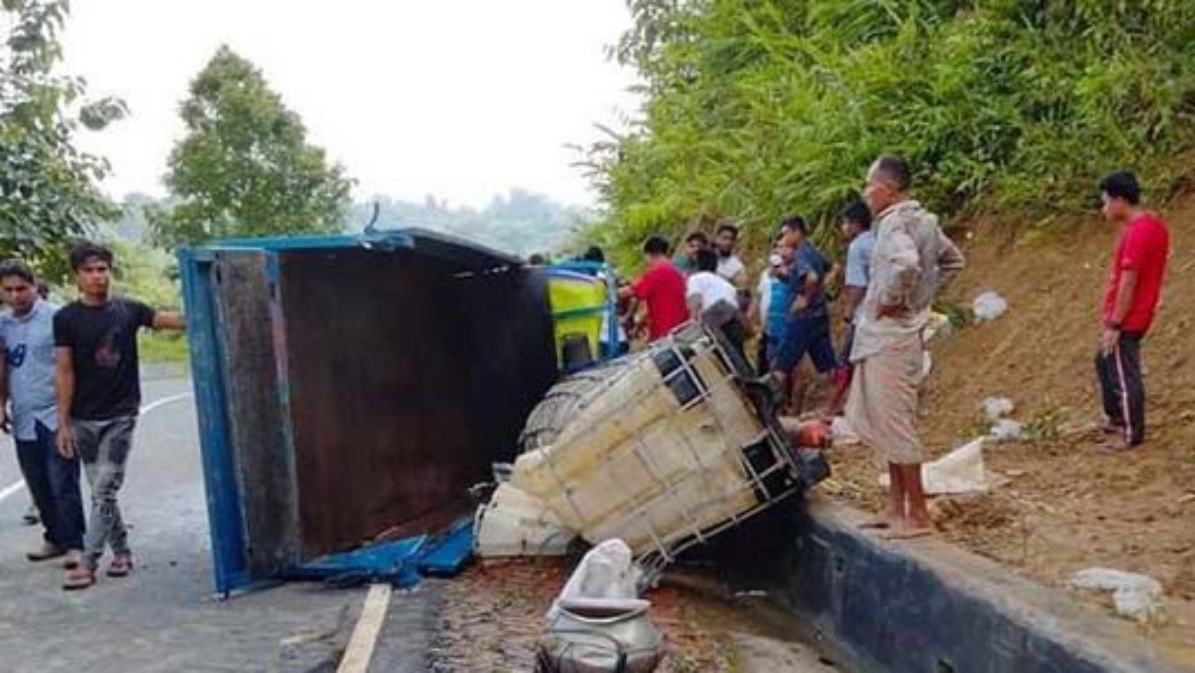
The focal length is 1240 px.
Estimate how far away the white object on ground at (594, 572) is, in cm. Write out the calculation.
Opposite edges: (558, 595), (639, 595)
Actual size ≈ 30.1 cm
Apparent size = 639 - 558 = 81 px
Distance = focal length · actual size / apparent size = 1240 · 30.1 / 81 = 460.8 cm
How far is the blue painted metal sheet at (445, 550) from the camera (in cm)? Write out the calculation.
Opposite edges: (420, 573), (474, 521)
Actual size ≈ 38.3 cm
Apparent size = √((474 - 420)² + (573 - 521)²) = 75 px
Distance = focal length · actual size / apparent size = 1240 · 38.3 / 75 = 633.2 cm
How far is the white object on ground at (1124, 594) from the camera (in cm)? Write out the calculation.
Opposite edges: (1070, 576), (1164, 606)
Actual size ≈ 32.0 cm
Apparent size = √((1164 - 1070)² + (606 - 576)²) = 99 px
Distance = focal length · actual size / apparent size = 1240 · 32.0 / 99 = 400.8 cm
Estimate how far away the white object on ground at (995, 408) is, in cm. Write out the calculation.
Opposite edges: (980, 406), (1015, 406)
Actual size ≈ 20.4 cm
Apparent size = 1015 - 980 = 35 px
Distance = focal length · actual size / apparent size = 1240 · 20.4 / 35 = 722.7 cm
